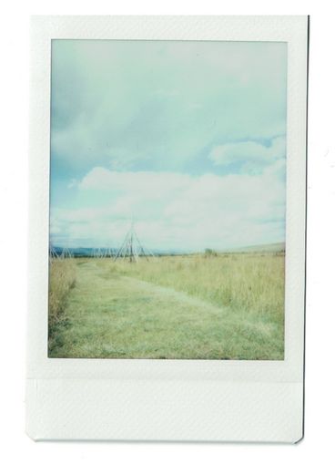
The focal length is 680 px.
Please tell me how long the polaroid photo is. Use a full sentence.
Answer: In real life, the polaroid photo is about 8.6 centimetres long.
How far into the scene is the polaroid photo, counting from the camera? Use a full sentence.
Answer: The camera's distance to the polaroid photo comes out to 13.7 centimetres.
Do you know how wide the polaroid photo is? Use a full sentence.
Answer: Width-wise, the polaroid photo comes in at 5.6 centimetres.
